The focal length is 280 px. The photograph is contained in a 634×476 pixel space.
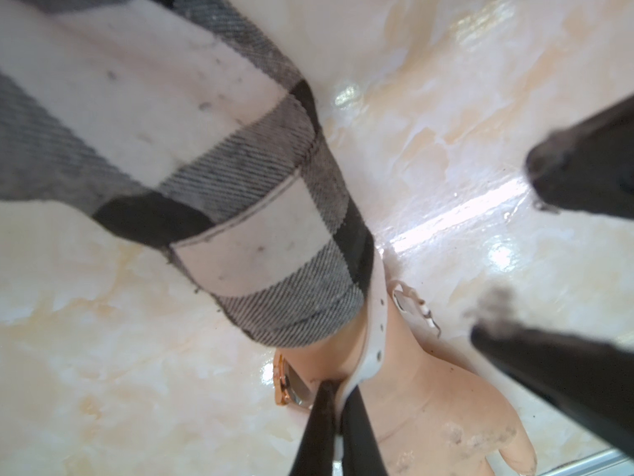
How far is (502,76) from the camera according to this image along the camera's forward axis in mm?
96

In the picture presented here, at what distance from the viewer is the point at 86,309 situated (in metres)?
0.13

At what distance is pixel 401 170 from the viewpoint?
10.9 cm

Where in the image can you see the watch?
(373, 343)

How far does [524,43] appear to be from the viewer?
0.303ft

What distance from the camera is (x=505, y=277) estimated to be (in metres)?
0.13

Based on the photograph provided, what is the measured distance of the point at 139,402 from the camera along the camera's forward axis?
154mm

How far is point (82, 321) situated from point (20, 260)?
33 mm

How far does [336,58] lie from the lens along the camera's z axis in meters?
0.10

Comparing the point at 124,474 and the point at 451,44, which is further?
the point at 124,474

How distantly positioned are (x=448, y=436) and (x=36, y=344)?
190 mm

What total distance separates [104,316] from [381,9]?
0.16 meters

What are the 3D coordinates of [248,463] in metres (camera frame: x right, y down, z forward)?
(-0.041, 0.129, 0.175)

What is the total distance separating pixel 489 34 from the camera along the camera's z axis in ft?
0.30

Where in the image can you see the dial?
[295, 386]

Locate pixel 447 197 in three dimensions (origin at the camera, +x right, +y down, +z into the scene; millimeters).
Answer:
(55, -16, 113)

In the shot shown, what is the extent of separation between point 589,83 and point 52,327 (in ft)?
0.80

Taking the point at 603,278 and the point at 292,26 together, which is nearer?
the point at 292,26

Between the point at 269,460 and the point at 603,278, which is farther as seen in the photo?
the point at 269,460
